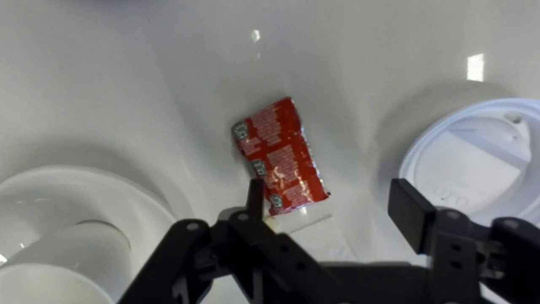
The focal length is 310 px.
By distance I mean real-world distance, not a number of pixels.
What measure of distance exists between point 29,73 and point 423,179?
0.219m

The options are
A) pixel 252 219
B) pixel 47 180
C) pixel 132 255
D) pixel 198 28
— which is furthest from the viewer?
pixel 132 255

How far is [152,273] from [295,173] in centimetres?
9.4

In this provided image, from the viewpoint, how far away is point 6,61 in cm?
15.3

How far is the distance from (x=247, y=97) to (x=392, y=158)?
8.8 centimetres

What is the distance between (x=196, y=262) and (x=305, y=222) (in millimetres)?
103

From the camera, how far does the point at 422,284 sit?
0.087 metres

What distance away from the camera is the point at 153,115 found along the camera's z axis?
164mm

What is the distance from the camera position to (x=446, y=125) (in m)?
0.164

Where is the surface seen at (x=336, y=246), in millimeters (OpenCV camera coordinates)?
(43, 61, 203)

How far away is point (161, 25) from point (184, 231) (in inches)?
3.83

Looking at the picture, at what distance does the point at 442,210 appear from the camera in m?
0.125

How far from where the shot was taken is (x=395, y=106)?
163mm

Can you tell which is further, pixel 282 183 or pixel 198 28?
pixel 282 183

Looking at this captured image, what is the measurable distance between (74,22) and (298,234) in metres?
0.166

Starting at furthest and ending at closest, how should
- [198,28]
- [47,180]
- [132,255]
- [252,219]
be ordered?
[132,255], [47,180], [198,28], [252,219]

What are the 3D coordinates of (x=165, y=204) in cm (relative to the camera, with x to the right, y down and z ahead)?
(-6.3, 3.0, 18.4)

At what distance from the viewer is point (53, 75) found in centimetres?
15.5

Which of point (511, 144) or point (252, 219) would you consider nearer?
point (252, 219)

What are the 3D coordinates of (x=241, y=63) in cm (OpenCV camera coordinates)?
(-1.5, -4.4, 15.3)

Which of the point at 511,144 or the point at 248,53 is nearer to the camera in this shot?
the point at 248,53

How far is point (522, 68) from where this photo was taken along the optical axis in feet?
0.509

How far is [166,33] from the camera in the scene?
0.147 meters
